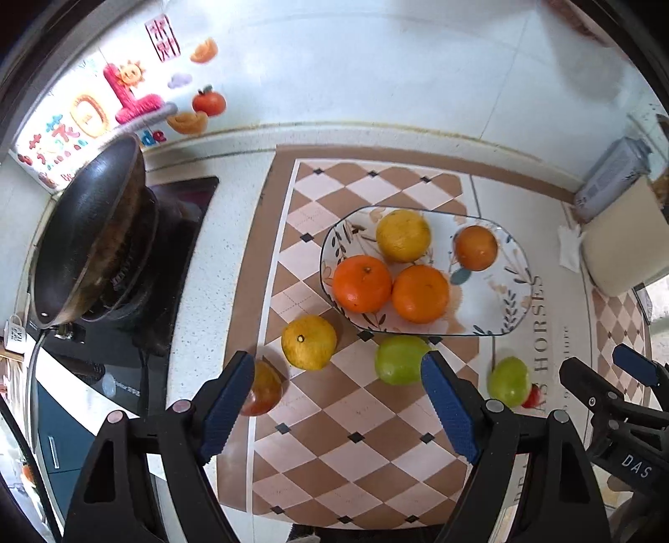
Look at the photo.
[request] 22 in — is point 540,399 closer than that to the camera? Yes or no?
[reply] Yes.
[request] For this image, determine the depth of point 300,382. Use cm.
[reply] 27.4 cm.
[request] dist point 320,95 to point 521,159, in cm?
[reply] 36.2 cm.
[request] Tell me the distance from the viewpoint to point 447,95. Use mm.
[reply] 269 mm.
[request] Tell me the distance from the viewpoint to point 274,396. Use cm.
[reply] 24.0 cm.
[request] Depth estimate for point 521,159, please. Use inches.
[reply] 13.1 in.
